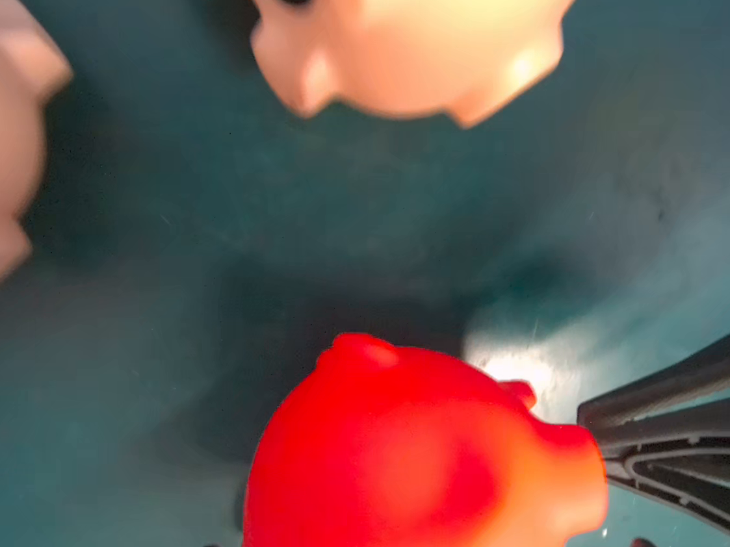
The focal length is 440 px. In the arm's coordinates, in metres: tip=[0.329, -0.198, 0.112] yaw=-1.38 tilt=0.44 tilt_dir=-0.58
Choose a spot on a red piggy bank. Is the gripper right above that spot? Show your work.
Red piggy bank: at (413, 488)
Spot straight below the gripper: (419, 523)
Error right in the picture ≈ 0.000 m
Error up in the picture ≈ 0.005 m
Picture right, in the arm's axes = (cos(yaw), sin(yaw)) = (cos(-1.38), sin(-1.38)) = (0.190, -0.982)
Picture up, in the arm's axes = (-sin(yaw), cos(yaw)) = (0.982, 0.190)
Move = error right * picture right + error up * picture up = 0.000 * (0.190, -0.982) + 0.005 * (0.982, 0.190) = (0.005, 0.001) m
Goal = tip + move = (0.329, -0.198) + (0.005, 0.001) = (0.334, -0.197) m
Distance to move = sqrt(0.005^2 + 0.001^2) = 0.005 m
Lined up (within 0.02 m)? 0.005 < 0.02, so yes
